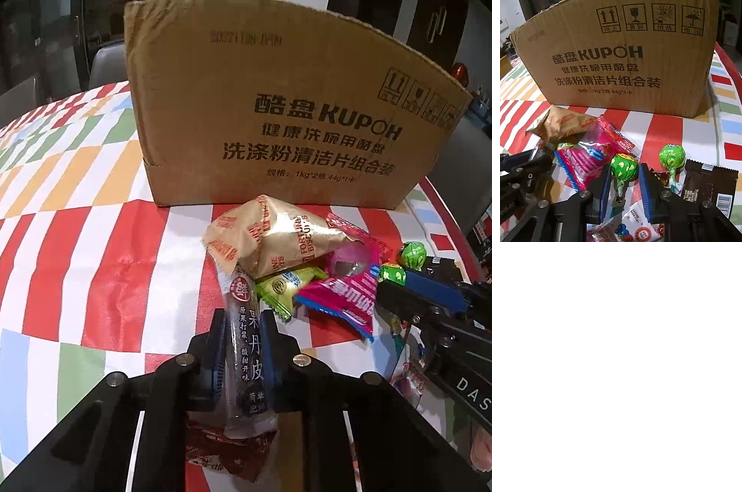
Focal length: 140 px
Input: What's the depth of the white berry-printed packet at pixel (629, 232) in this frame (mm)?
Output: 87 millimetres.
Input: Based on this photo, what's the distance between the green lollipop at pixel (624, 166) and the white berry-printed packet at pixel (629, 232) (mm)?
Output: 58 millimetres.
Input: Please compute the straight-line distance between the dark brown packet at pixel (709, 184) and the spot at pixel (586, 13). Give it in mm.
Output: 180 millimetres.
Input: What depth would a depth sensor at the camera report for the dark brown packet at pixel (709, 184) (mm)?
Output: 96 millimetres.
Input: What depth does the camera see the green lollipop at pixel (624, 166) at (mm)?
Output: 110 millimetres.
Input: What's the distance to the spot at pixel (704, 74) from the camera position (mm)?
Output: 106 millimetres.
